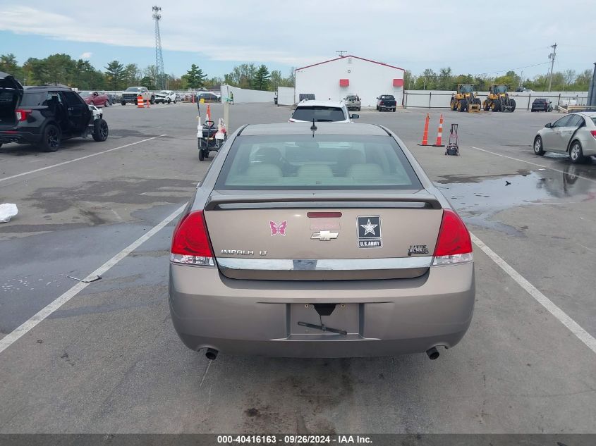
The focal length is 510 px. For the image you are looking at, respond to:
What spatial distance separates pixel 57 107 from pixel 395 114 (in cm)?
3707

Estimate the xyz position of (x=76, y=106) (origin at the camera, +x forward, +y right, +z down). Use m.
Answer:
(15.98, -6.99, -3.67)

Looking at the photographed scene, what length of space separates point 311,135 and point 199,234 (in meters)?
1.52

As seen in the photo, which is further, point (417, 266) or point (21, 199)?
point (21, 199)

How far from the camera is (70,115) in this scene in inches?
617

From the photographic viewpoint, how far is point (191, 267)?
302 centimetres

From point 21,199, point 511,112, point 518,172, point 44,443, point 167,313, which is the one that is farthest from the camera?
point 511,112

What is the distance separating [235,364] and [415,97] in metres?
74.3

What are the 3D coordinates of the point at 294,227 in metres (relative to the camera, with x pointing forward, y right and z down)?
(2.92, -0.02, 0.02)

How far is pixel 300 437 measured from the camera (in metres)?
2.90

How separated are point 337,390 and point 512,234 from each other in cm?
485

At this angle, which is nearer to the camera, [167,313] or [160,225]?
[167,313]

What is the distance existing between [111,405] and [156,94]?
61570 mm

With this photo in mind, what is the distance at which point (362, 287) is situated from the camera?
2912mm

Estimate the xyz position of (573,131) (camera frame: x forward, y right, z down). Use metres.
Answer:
(14.77, 8.04, -2.67)

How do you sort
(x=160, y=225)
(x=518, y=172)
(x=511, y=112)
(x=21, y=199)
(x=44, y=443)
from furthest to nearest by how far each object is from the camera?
(x=511, y=112), (x=518, y=172), (x=21, y=199), (x=160, y=225), (x=44, y=443)

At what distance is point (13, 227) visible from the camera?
288 inches

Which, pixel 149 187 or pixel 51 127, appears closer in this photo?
pixel 149 187

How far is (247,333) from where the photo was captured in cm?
294

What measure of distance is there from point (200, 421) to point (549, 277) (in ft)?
13.8

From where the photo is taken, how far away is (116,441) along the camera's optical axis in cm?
285

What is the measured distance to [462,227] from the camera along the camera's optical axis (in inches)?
123

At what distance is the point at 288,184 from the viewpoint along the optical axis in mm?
3438
